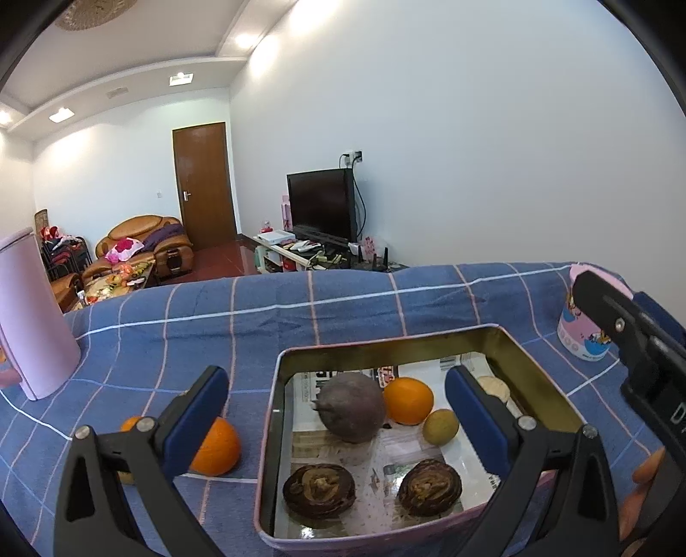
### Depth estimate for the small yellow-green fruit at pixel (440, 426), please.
approximately 15.3 cm

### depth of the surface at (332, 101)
approximately 146.7 cm

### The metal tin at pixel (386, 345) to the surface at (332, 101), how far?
approximately 185.9 cm

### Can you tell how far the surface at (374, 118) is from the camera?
approximately 124.8 cm

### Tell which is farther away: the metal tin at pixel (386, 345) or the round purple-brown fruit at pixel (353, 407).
the metal tin

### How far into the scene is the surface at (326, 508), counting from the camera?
approximately 11.0 cm

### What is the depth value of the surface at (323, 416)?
approximately 15.9 cm

